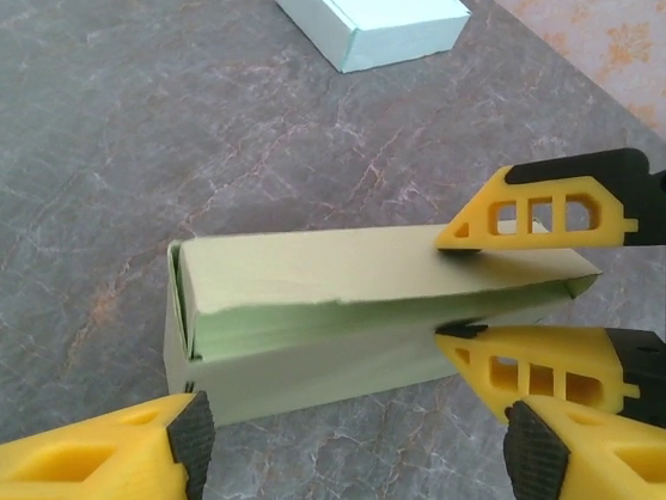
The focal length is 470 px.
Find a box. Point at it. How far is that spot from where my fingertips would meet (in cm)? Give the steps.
Where the fingertips would meet: at (360, 416), depth: about 9.4 cm
Box: at (372, 11), depth: about 38.7 cm
Ahead = object depth - fingertip depth = 38.7 - 9.4 = 29.3 cm
Right of the fingertips: about 1.4 cm
Down from the fingertips: about -22.6 cm
Total distance = sqrt(ahead^2 + right^2 + down^2) = sqrt(29.3^2 + 1.4^2 + (-22.6)^2) = 37.0 cm
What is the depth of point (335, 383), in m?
0.200
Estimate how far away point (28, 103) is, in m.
0.278
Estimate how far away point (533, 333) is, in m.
0.158
